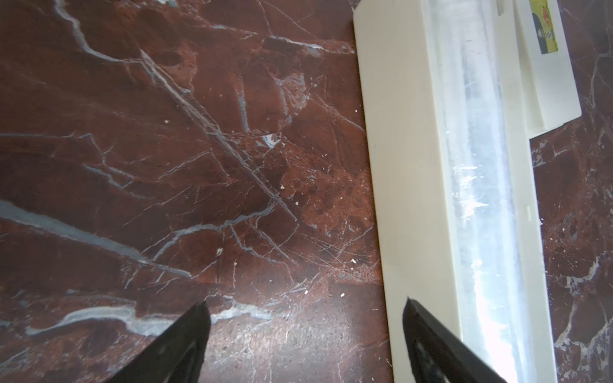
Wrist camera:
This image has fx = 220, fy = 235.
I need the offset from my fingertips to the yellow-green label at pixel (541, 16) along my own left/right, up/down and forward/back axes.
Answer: 24.3 cm right, 13.8 cm up and 20.9 cm forward.
